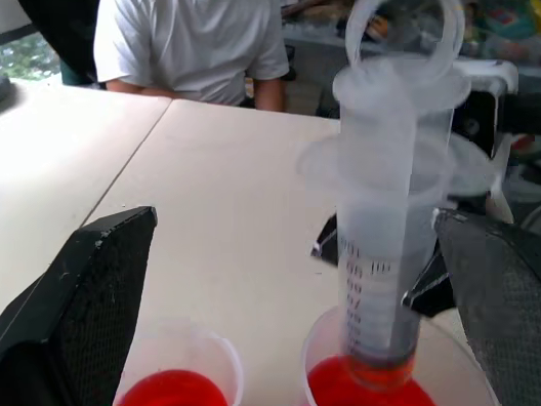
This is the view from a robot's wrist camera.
The distance separating the syringe located at (384, 252) and point (189, 399) is roughly sixteen centimetres.
The camera is separated from the syringe located at (384, 252) by fourteen centimetres.
The person located at (189, 16) is more remote from the camera than point (424, 139) by seventy-eight centimetres.
The distance of the person located at (189, 16) from point (357, 347) is about ninety centimetres.
From the lens, point (370, 354) is about eighteen centimetres away.
The distance from the camera to point (262, 94) is one hundred fifteen centimetres.
